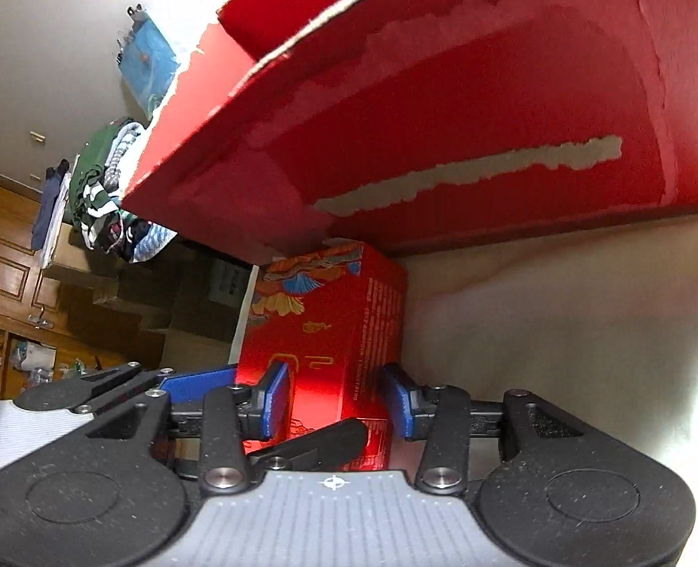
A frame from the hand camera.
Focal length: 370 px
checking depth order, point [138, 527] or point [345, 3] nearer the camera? For point [138, 527] versus point [345, 3], closer to the camera is point [138, 527].
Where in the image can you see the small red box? [330, 355]
